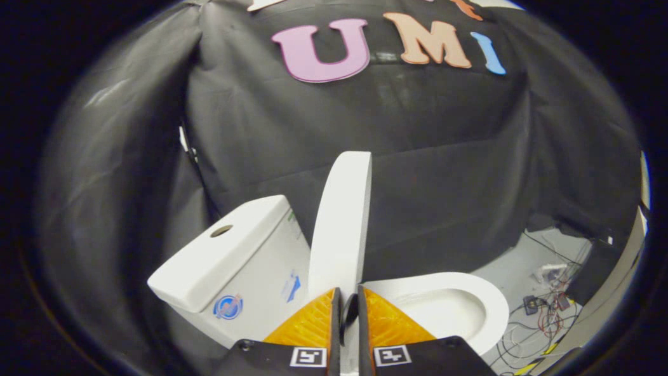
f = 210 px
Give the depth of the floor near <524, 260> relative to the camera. 68.3 centimeters.
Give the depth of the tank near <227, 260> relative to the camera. 22.7 centimeters.
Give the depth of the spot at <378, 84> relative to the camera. 59.7 centimeters.
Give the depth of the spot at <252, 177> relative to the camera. 62.7 centimeters.
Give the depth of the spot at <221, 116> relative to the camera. 56.2 centimeters.
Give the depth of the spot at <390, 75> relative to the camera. 58.5 centimeters.
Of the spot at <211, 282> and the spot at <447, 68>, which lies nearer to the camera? The spot at <211, 282>.
